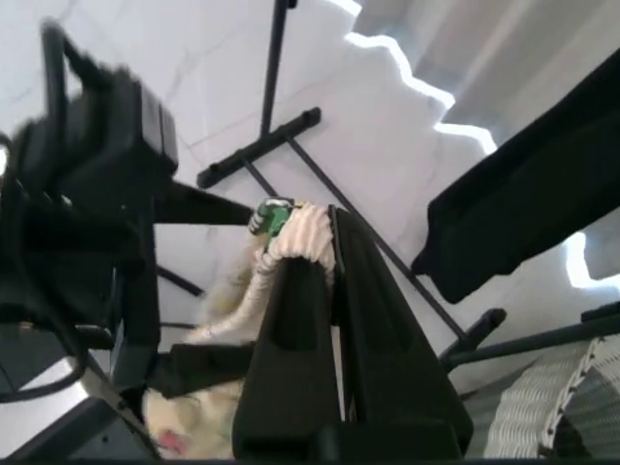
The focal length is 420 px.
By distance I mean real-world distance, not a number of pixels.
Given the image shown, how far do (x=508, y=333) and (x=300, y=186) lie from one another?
0.64 meters

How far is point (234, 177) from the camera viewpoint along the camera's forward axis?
3.534ft

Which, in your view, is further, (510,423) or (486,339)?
(486,339)

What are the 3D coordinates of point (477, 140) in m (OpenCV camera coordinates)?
(0.487, -0.270, 1.238)

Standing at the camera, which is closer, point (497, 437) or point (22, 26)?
point (497, 437)

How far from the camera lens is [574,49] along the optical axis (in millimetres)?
943

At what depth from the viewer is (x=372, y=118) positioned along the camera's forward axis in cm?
122.4

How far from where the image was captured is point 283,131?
1.12 meters

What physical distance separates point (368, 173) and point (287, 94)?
12.99 inches

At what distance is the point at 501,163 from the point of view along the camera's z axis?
570mm

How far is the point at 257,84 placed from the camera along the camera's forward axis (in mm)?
1190

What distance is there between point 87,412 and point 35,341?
0.302 feet

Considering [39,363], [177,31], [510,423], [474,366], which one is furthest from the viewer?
[177,31]

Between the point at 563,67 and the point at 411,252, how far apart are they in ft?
1.81

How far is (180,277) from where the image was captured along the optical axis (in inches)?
37.90

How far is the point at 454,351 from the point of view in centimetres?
101.1

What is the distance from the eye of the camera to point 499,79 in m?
1.10

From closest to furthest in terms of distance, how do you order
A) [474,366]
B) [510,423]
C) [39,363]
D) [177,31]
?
[39,363]
[510,423]
[474,366]
[177,31]

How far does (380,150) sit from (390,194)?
13.7 cm

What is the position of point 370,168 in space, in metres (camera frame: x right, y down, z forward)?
(0.165, -0.177, 1.164)

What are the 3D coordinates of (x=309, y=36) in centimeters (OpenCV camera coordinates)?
(-0.3, -60.4, 128.1)

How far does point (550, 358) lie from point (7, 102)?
52.10 inches
